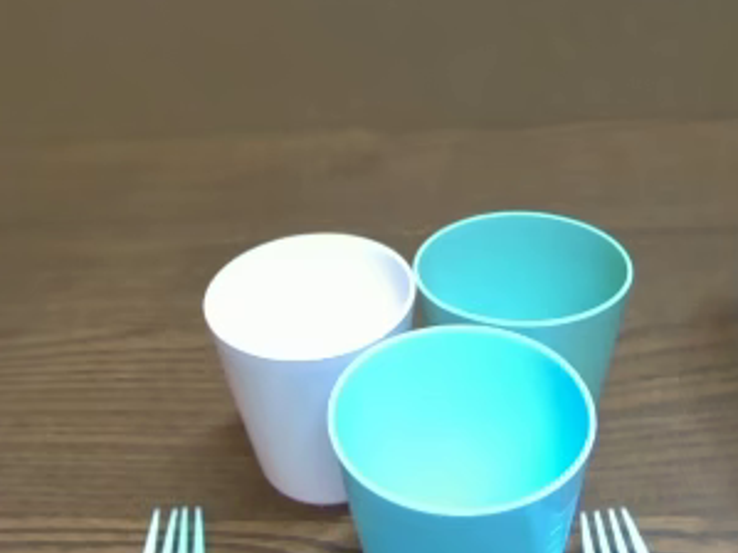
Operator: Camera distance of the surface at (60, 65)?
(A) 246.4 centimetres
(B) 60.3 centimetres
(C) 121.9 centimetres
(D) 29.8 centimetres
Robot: (B) 60.3 centimetres
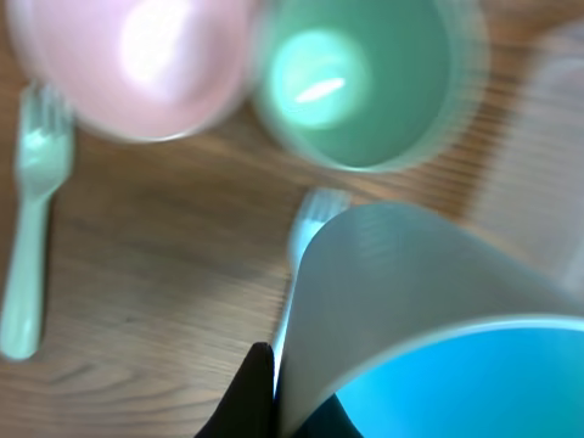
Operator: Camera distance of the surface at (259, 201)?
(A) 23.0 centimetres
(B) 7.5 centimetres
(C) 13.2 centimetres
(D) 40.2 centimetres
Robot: (A) 23.0 centimetres
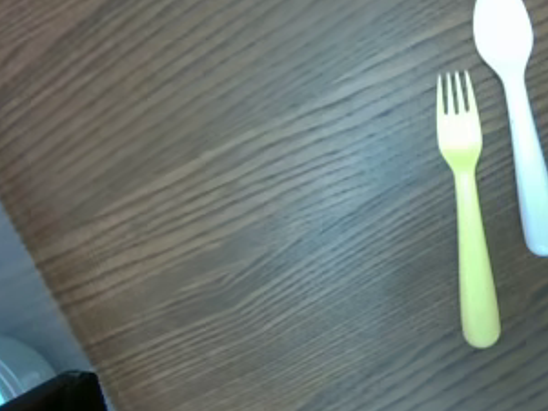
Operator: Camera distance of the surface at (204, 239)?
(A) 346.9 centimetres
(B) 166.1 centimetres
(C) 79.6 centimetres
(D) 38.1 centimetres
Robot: (D) 38.1 centimetres
